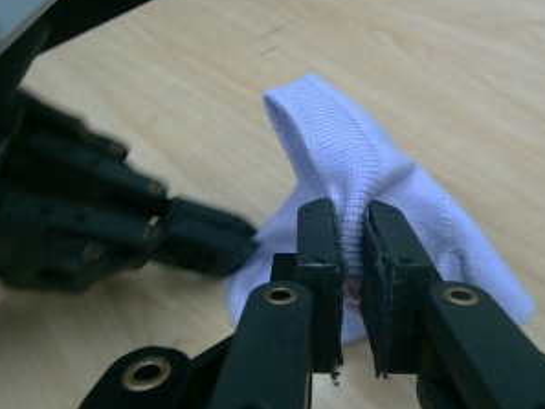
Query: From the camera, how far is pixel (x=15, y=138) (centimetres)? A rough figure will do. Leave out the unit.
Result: 14
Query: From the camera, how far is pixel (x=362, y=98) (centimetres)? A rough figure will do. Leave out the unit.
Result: 24
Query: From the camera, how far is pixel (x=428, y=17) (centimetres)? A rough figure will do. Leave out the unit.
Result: 29
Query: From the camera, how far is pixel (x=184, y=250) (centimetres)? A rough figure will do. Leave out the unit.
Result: 17
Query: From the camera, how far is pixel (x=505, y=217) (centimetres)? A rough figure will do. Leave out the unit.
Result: 17
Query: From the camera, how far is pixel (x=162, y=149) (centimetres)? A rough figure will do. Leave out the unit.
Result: 25
